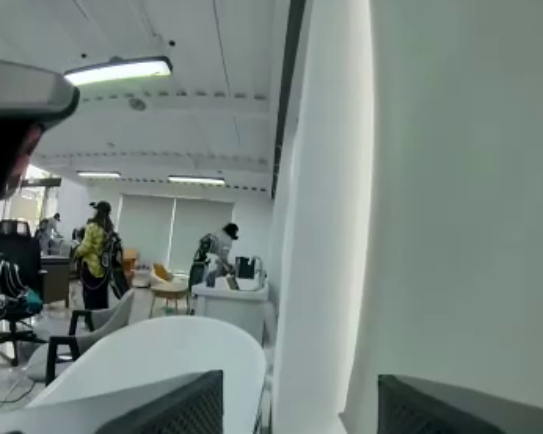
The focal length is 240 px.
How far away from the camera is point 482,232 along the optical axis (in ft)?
0.641

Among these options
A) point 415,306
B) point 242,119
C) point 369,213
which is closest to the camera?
point 415,306

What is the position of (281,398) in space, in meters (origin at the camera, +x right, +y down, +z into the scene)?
(0.015, 0.409, 0.446)

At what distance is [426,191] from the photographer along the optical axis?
30.9cm

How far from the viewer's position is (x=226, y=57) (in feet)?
6.979

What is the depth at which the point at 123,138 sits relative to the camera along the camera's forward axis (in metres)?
3.797

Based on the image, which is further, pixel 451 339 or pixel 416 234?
pixel 416 234

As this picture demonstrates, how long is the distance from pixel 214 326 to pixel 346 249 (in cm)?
76.8

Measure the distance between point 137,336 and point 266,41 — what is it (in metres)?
2.326

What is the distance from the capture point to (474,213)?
0.688ft

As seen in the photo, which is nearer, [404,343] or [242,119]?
[404,343]

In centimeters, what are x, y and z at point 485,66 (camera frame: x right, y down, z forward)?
(24.0, -18.9, 19.8)

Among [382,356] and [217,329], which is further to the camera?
[217,329]

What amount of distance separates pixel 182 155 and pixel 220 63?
253.1 centimetres

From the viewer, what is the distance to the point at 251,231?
5.279 metres

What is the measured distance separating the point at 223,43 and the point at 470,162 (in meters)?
2.395

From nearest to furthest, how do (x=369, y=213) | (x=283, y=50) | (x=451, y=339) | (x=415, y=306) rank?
1. (x=451, y=339)
2. (x=415, y=306)
3. (x=369, y=213)
4. (x=283, y=50)

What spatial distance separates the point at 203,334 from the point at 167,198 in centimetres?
491.9

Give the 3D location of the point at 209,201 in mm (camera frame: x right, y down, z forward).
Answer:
(-1368, -360, 5283)

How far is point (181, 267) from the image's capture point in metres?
5.156

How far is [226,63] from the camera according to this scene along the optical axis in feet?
7.254

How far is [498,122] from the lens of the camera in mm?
184

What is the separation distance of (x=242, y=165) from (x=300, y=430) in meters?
4.365
